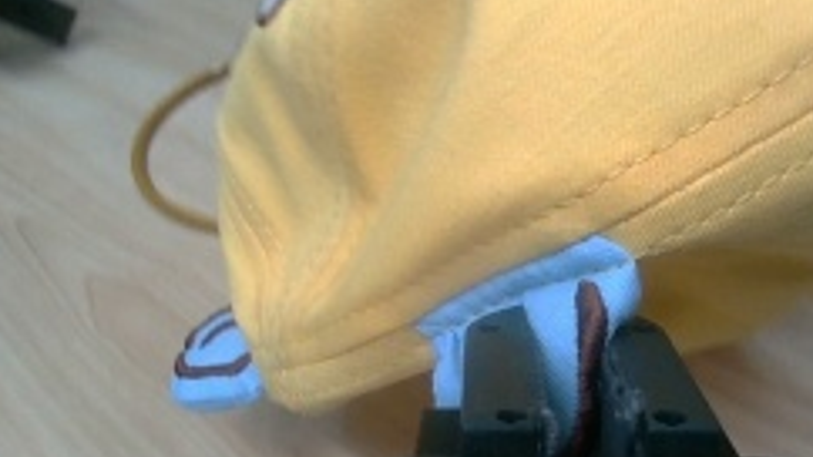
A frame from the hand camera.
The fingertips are 3.8 inches off the work surface.
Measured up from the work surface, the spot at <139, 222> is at 0.0 inches.
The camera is 7.3 inches above the work surface.
